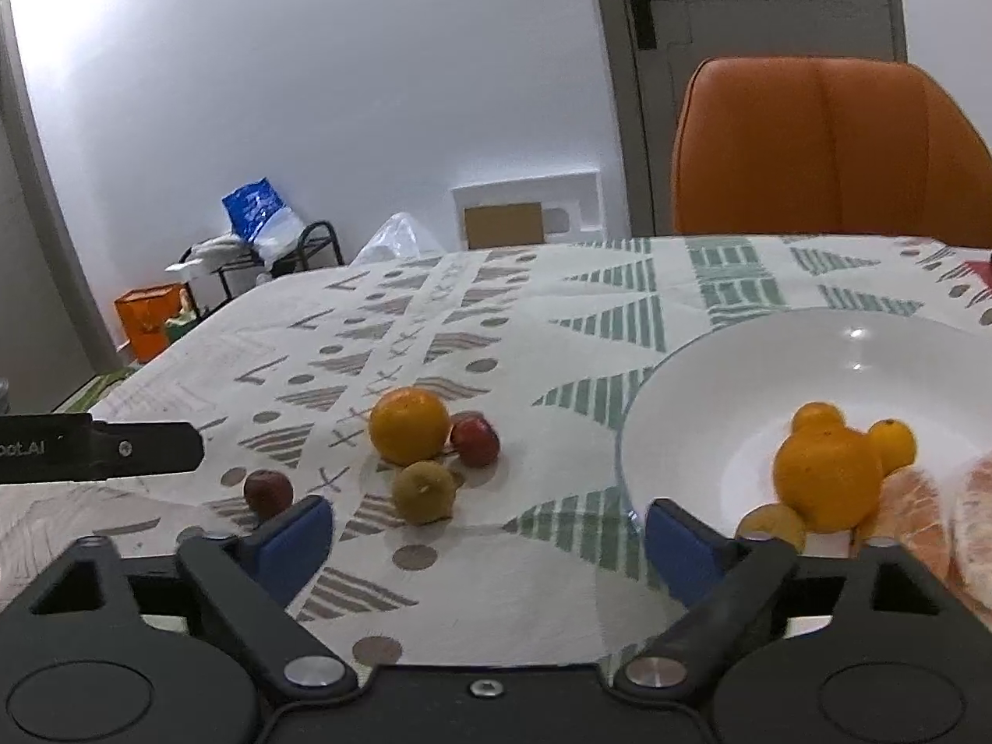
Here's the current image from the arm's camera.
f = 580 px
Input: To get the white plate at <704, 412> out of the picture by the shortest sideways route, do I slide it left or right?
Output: Right
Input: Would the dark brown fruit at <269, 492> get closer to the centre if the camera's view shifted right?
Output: No
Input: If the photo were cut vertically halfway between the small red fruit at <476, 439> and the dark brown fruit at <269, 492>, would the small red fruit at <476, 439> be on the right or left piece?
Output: Right
